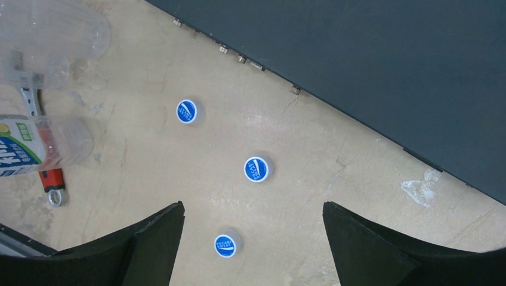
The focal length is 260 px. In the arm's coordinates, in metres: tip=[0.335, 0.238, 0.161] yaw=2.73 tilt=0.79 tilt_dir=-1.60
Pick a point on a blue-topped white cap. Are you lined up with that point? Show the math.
Blue-topped white cap: at (257, 169)
Where the gripper would land if lowered vertically: (300, 176)
Gap right in the picture ≈ -0.045 m
Gap up in the picture ≈ 0.009 m
Picture right, in the arm's axes = (cos(yaw), sin(yaw)) = (cos(2.73), sin(2.73)) = (-0.916, 0.400)
Picture up, in the arm's axes = (-sin(yaw), cos(yaw)) = (-0.400, -0.916)
Move = gap right × picture right + gap up × picture up = -0.045 × (-0.916, 0.400) + 0.009 × (-0.400, -0.916) = (0.038, -0.026) m
Goal = tip + move = (0.335, 0.238) + (0.038, -0.026) = (0.373, 0.212) m
Distance to move = √(0.038² + (-0.026)²) = 0.046 m
Lined up (within 0.02 m)? 0.046 ≥ 0.02, so no
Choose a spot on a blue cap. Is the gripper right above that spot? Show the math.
Blue cap: at (187, 110)
Where the gripper would land if lowered vertically: (300, 176)
Gap right in the picture ≈ -0.132 m
Gap up in the picture ≈ 0.077 m
Picture right, in the arm's axes = (cos(yaw), sin(yaw)) = (cos(2.73), sin(2.73)) = (-0.916, 0.400)
Picture up, in the arm's axes = (-sin(yaw), cos(yaw)) = (-0.400, -0.916)
Move = gap right × picture right + gap up × picture up = -0.132 × (-0.916, 0.400) + 0.077 × (-0.400, -0.916) = (0.090, -0.123) m
Goal = tip + move = (0.335, 0.238) + (0.090, -0.123) = (0.425, 0.115) m
Distance to move = √(0.090² + (-0.123)²) = 0.152 m
Lined up (within 0.02 m)? 0.152 ≥ 0.02, so no
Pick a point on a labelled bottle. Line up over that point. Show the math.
Labelled bottle: at (46, 142)
Where the gripper would land if lowered vertically: (300, 176)
Gap right in the picture ≈ -0.305 m
Gap up in the picture ≈ 0.039 m
Picture right, in the arm's axes = (cos(yaw), sin(yaw)) = (cos(2.73), sin(2.73)) = (-0.916, 0.400)
Picture up, in the arm's axes = (-sin(yaw), cos(yaw)) = (-0.400, -0.916)
Move = gap right × picture right + gap up × picture up = -0.305 × (-0.916, 0.400) + 0.039 × (-0.400, -0.916) = (0.264, -0.158) m
Goal = tip + move = (0.335, 0.238) + (0.264, -0.158) = (0.599, 0.080) m
Distance to move = √(0.264² + (-0.158)²) = 0.308 m
Lined up before the move (within 0.02 m)? 0.308 ≥ 0.02, so no
